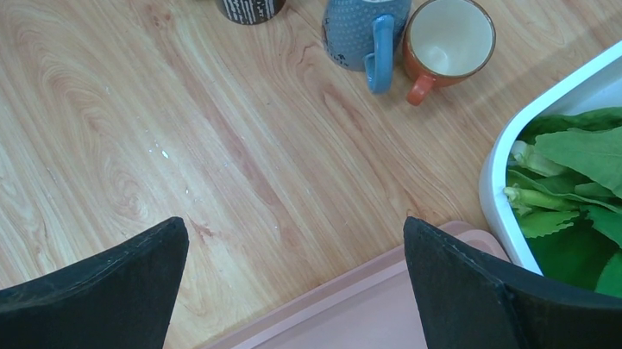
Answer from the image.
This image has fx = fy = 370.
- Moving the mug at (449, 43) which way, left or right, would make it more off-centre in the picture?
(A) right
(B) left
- A
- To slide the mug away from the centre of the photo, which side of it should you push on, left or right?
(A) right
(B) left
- B
